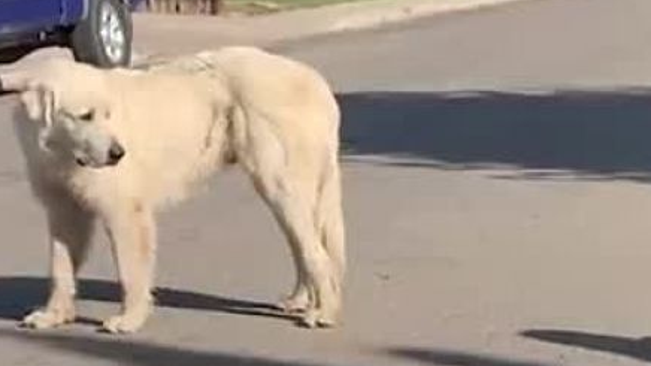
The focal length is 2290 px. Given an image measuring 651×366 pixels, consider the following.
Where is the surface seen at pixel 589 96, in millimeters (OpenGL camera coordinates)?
(2004, 658, -17363)

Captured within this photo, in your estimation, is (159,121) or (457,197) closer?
(159,121)

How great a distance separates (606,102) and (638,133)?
2.02 m

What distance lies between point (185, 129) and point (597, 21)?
18.6 metres

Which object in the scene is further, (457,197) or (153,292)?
(457,197)

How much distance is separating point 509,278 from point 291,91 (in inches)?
67.1

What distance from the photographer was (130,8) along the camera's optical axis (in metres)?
21.1

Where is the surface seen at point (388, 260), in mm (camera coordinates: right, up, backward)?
(284, -347, -10214)

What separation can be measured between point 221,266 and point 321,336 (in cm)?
165

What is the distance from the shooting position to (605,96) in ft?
56.9

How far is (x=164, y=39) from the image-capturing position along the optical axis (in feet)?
84.3

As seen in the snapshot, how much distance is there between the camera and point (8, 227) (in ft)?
37.5

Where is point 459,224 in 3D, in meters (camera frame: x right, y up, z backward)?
(0.66, -0.21, -11.22)

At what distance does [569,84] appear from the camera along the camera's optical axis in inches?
724

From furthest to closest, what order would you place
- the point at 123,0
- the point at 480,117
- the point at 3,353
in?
the point at 123,0 → the point at 480,117 → the point at 3,353

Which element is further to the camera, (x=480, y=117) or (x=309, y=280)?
(x=480, y=117)

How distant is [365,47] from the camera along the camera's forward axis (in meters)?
23.9

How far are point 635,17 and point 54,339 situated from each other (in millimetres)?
19417

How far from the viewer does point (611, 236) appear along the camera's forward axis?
10829mm

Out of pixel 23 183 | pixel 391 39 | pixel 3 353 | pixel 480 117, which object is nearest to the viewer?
pixel 3 353

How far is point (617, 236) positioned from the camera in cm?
1083

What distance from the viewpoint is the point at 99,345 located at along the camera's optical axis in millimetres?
8418

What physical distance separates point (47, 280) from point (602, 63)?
443 inches
